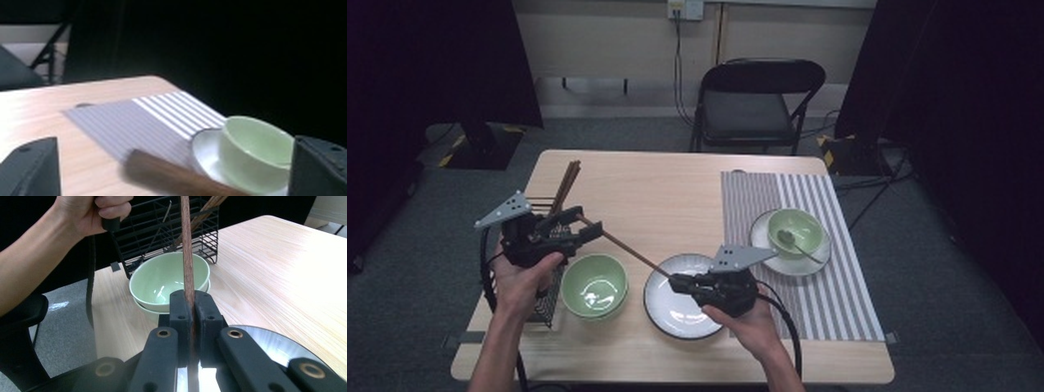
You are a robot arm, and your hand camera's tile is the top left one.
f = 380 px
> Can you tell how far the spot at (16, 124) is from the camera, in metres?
approx. 0.474 metres
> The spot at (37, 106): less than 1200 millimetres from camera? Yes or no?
yes
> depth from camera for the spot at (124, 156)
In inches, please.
approx. 19.3 inches
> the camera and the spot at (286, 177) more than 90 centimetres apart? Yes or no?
no
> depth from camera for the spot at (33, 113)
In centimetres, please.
approx. 50.8 centimetres
